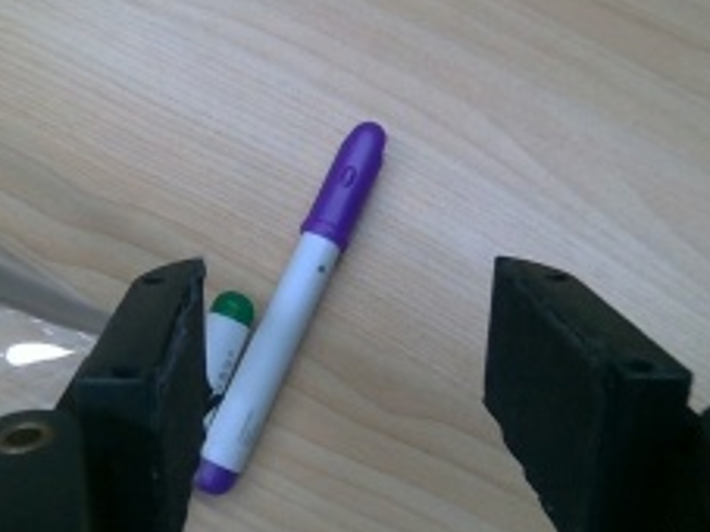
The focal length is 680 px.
[request] In three-dimensional space, how far apart are the green-capped marker at (229, 320) and the purple-capped white marker at (301, 295)? Answer in metres. Digits only.
[reply] 0.025
[request] Identify whichever of the green-capped marker at (229, 320) and the surface at (623, 32) lies farther from the camera.
[reply] surface at (623, 32)
[request] Which one is farther, camera-wise: the surface at (630, 345) or the surface at (267, 314)?
[reply] surface at (267, 314)
[request] How far is the surface at (620, 280) from me, looking through this camera? Answer in metres. Digits only.
[reply] 0.245
[request] Checking: how far is the purple-capped white marker at (301, 295) from my camera right now? Answer in metres. Digits only.
[reply] 0.227
[request] How far is the surface at (623, 32) from the surface at (339, 142)? Answer in metres. Digits only.
[reply] 0.118
[request] Depth reading at the surface at (7, 82)? Answer in metres. Digits only.
[reply] 0.252
[request] distance from camera to the surface at (114, 104)? Answer in metres. Digits only.
[reply] 0.252
